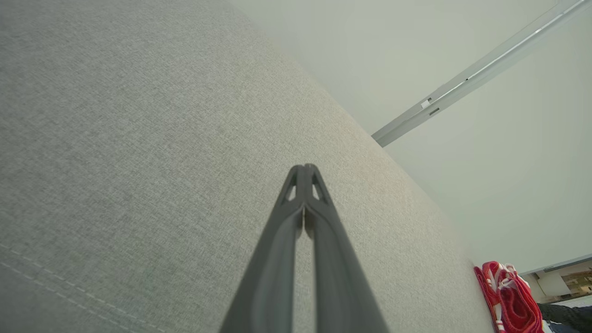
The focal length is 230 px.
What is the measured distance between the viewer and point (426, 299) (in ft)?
0.982

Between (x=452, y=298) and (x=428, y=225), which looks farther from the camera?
(x=428, y=225)

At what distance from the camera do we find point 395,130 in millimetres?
826

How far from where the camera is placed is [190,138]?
7.72 inches

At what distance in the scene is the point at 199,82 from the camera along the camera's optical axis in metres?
0.238

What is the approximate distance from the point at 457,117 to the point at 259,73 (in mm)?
733

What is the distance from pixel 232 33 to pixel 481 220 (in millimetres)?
1194

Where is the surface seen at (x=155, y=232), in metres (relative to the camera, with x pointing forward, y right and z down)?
(0.150, -0.095, 0.050)

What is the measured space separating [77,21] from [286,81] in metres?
0.254

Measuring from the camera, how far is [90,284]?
12.4 centimetres

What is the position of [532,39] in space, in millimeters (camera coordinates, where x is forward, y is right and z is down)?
(557, 626, -316)

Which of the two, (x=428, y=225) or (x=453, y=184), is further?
(x=453, y=184)

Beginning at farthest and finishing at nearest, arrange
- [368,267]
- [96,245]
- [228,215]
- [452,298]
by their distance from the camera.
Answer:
1. [452,298]
2. [368,267]
3. [228,215]
4. [96,245]

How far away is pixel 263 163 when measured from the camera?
23.4cm

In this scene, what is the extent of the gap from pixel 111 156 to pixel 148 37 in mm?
148

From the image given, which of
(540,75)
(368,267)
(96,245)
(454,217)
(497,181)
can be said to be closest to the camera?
(96,245)

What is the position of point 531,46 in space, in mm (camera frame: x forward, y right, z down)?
(566, 630, -299)

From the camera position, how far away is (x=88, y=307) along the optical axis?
0.121 m

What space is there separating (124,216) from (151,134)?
0.216 ft

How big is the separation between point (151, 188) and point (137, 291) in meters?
0.066

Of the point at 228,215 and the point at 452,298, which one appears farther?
the point at 452,298

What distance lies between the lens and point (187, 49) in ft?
0.838

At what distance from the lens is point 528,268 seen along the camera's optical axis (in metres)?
1.044
